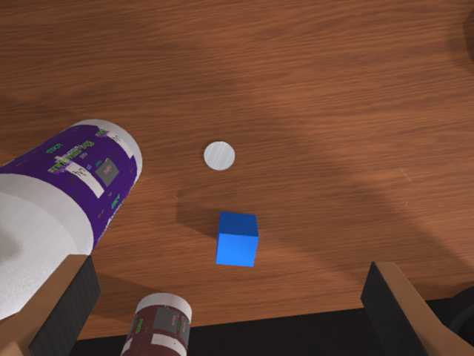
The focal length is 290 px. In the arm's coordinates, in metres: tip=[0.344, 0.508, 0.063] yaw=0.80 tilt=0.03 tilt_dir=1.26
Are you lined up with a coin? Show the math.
Coin: pixel (219, 155)
Spot straight below the gripper: (229, 143)
Error right in the image: about -0.008 m
Error up in the image: about -0.010 m
Image right, in the arm's axes = (cos(yaw), sin(yaw)) = (cos(0.80), sin(0.80)) = (0.697, 0.717)
Image up, in the arm's axes = (-sin(yaw), cos(yaw)) = (-0.717, 0.697)
Move = error right * image right + error up * image up = -0.008 * (0.697, 0.717) + (-0.010) * (-0.717, 0.697) = (0.002, -0.013) m
New position = tip + move = (0.344, 0.508) + (0.002, -0.013) = (0.346, 0.495) m
Length of the move = sqrt(0.002^2 + (-0.013)^2) = 0.013 m
Lined up (within 0.02 m)? 0.013 < 0.02, so yes
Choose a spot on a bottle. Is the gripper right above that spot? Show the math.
Bottle: pixel (60, 203)
Spot straight below the gripper: (229, 143)
Error right in the image: about -0.079 m
Error up in the image: about 0.005 m, ignoring height (the point only appears below the landing spot because of the viewpoint)
Image right, in the arm's axes = (cos(yaw), sin(yaw)) = (cos(0.80), sin(0.80)) = (0.697, 0.717)
Image up, in the arm's axes = (-sin(yaw), cos(yaw)) = (-0.717, 0.697)
Move = error right * image right + error up * image up = -0.079 * (0.697, 0.717) + 0.005 * (-0.717, 0.697) = (-0.059, -0.053) m
New position = tip + move = (0.344, 0.508) + (-0.059, -0.053) = (0.285, 0.455) m
Length of the move = sqrt((-0.059)^2 + (-0.053)^2) = 0.079 m
Lined up (within 0.02 m)? 0.079 >= 0.02, so no
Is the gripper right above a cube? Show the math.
Cube: pixel (236, 239)
Spot straight below the gripper: (229, 143)
Error right in the image: about 0.007 m
Error up in the image: about -0.072 m
Image right, in the arm's axes = (cos(yaw), sin(yaw)) = (cos(0.80), sin(0.80)) = (0.697, 0.717)
Image up, in the arm's axes = (-sin(yaw), cos(yaw)) = (-0.717, 0.697)
Move = error right * image right + error up * image up = 0.007 * (0.697, 0.717) + (-0.072) * (-0.717, 0.697) = (0.057, -0.045) m
New position = tip + move = (0.344, 0.508) + (0.057, -0.045) = (0.401, 0.463) m
Length of the move = sqrt(0.057^2 + (-0.045)^2) = 0.073 m
Lined up (within 0.02 m)? 0.073 >= 0.02, so no
